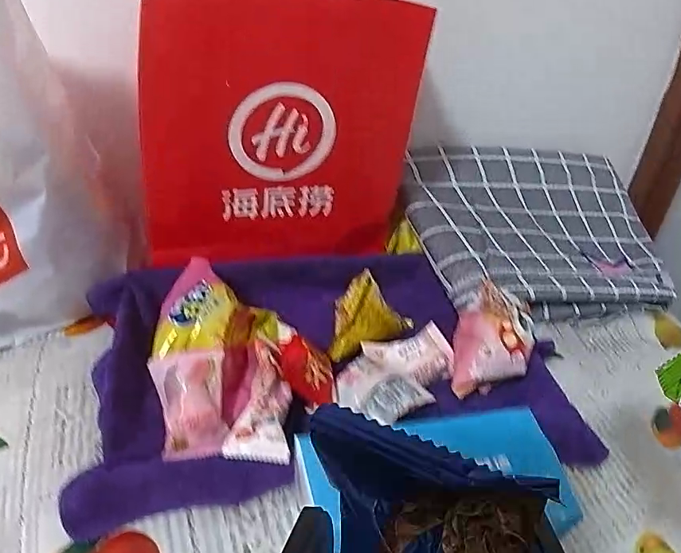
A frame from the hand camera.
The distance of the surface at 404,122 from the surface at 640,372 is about 34.0cm.
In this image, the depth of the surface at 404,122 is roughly 41.0cm.
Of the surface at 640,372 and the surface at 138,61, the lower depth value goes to the surface at 138,61.
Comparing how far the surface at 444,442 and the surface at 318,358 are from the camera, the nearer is the surface at 444,442.
